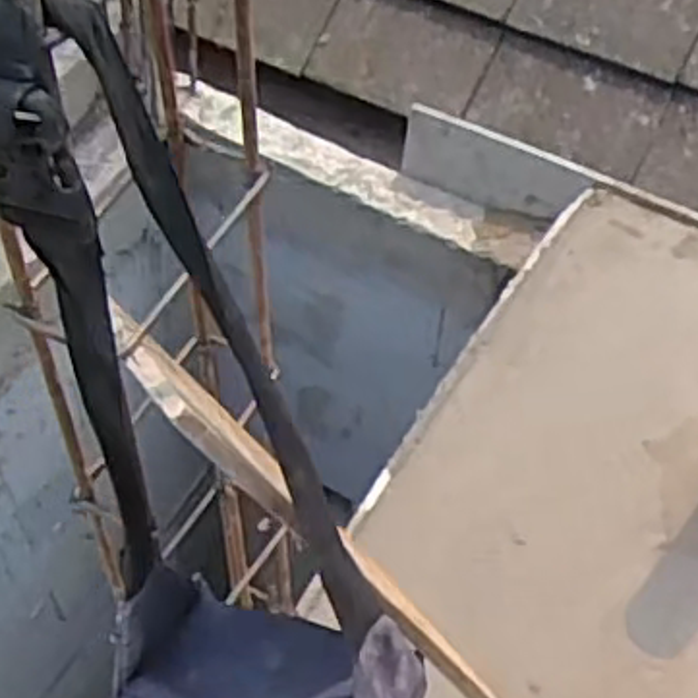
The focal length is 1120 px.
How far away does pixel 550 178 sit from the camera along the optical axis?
1858mm

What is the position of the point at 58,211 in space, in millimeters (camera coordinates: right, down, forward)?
(-112, -53, 427)

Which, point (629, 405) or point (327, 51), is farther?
point (327, 51)

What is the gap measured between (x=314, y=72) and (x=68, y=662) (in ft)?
5.011

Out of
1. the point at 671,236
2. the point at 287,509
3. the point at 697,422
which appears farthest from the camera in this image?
the point at 671,236

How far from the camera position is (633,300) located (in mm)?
1694

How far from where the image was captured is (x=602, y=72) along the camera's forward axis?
2217 millimetres

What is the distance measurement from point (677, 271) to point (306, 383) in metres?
0.925

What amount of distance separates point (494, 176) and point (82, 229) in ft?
4.926

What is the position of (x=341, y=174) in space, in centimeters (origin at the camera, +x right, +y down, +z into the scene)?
(-1.4, -30.3, 195.6)

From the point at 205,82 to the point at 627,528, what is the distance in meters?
1.112

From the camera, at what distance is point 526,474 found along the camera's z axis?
1515mm

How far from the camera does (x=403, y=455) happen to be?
1.534 meters

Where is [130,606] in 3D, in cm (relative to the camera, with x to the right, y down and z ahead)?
(-12.9, 15.2, 65.6)

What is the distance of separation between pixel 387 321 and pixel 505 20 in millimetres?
650

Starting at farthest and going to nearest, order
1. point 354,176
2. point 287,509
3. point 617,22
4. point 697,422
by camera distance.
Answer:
point 617,22, point 354,176, point 697,422, point 287,509

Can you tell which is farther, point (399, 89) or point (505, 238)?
point (399, 89)

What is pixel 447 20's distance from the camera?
7.495 ft

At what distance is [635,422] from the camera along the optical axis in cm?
156.1

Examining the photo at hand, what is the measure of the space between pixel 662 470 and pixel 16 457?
1.154 m

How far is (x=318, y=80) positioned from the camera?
93.89 inches

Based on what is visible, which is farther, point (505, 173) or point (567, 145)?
point (567, 145)

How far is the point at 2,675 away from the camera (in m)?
2.430
